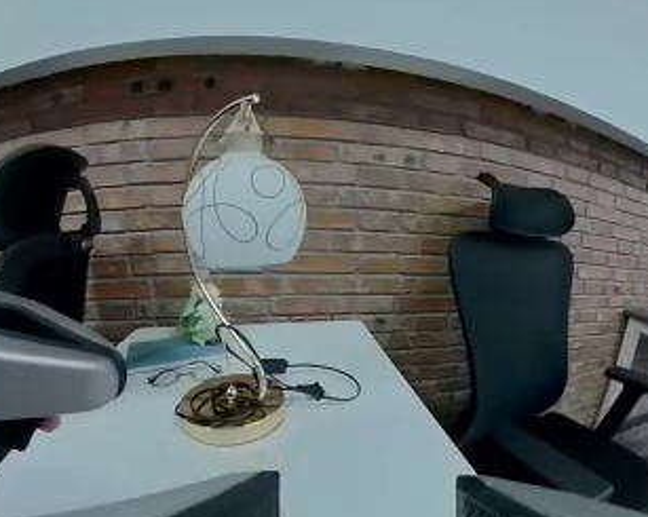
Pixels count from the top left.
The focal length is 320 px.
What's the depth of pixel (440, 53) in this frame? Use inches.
27.7 in
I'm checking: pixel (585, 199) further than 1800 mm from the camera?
no
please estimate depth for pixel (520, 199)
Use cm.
73.7 cm
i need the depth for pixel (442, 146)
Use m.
0.863 m
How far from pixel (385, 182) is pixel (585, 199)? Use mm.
756 mm
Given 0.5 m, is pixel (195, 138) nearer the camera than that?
no
